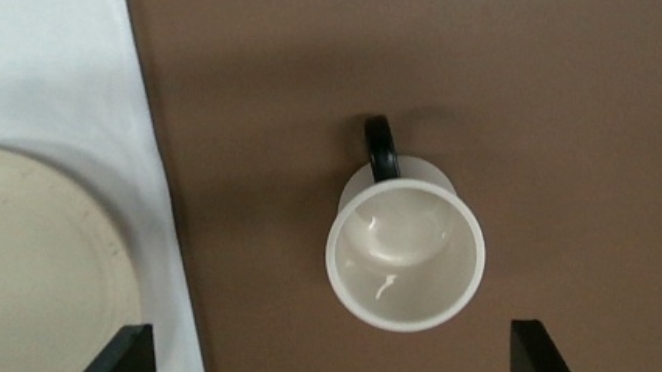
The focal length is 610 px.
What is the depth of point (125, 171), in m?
0.432
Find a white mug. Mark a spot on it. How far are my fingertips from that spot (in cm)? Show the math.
Where the fingertips would meet: at (333, 332), depth ~ 16.4 cm
White mug: at (405, 254), depth ~ 44.1 cm
Forward = object depth - fingertip depth = 44.1 - 16.4 = 27.7 cm
Right of the fingertips ~ 3.5 cm
Down from the fingertips ~ 4.4 cm
Straight-line distance = sqrt(forward**2 + right**2 + down**2) = sqrt(27.7**2 + 3.5**2 + 4.4**2) = 28.3 cm
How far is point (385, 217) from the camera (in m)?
0.437
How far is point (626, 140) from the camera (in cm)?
43.3
